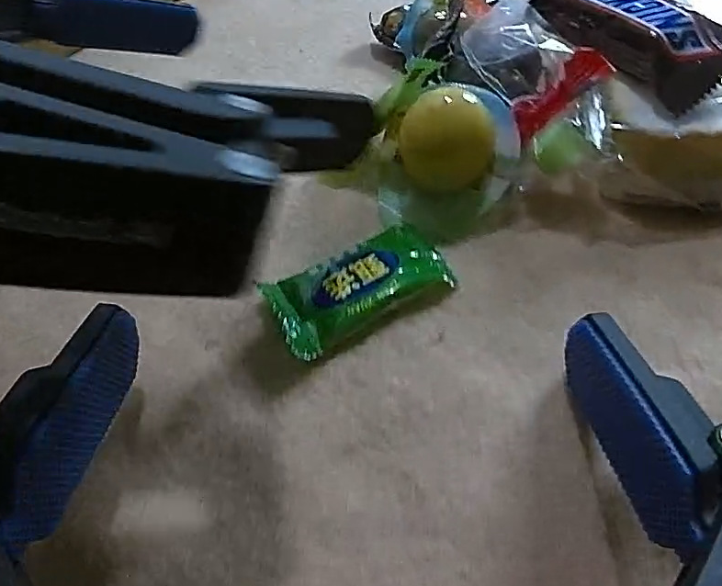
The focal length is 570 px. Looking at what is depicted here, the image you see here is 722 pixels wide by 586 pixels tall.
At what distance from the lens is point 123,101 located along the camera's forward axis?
0.247 ft

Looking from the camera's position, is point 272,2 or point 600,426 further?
point 272,2

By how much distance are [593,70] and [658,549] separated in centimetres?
12.5

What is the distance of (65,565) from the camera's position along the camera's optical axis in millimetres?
97

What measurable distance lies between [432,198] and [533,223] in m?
0.03

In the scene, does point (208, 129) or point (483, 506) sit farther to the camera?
point (483, 506)

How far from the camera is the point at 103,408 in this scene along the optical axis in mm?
101

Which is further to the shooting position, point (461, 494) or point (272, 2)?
point (272, 2)

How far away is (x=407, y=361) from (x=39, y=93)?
9.4cm

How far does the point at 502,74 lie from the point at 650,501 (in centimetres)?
12.9

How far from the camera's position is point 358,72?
0.23 m

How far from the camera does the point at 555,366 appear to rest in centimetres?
12.4

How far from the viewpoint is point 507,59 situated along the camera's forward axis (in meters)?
0.16

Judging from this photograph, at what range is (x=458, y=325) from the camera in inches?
5.33

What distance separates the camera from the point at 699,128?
136 mm

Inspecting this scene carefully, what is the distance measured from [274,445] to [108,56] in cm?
23.7

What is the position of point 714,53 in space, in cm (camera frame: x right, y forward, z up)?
(10.8, 13.5, 6.5)

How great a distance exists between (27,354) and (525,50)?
170mm

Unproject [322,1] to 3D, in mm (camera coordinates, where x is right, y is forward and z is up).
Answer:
(-21, 288, 163)

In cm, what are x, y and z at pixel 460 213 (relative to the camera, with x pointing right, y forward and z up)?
(2.8, 15.4, 2.2)

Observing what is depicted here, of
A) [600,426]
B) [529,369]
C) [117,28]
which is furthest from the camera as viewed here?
[117,28]

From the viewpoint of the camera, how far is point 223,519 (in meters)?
0.11

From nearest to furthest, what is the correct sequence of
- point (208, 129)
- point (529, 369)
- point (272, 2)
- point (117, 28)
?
point (208, 129) → point (529, 369) → point (117, 28) → point (272, 2)
